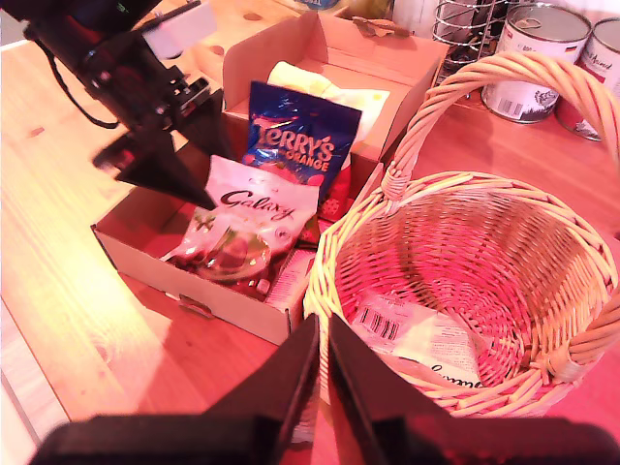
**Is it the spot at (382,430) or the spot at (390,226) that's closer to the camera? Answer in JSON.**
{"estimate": "spot at (382,430)"}

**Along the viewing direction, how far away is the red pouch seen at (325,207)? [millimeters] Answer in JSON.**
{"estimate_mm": 445}

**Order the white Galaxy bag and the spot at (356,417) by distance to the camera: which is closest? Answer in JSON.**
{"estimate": "spot at (356,417)"}

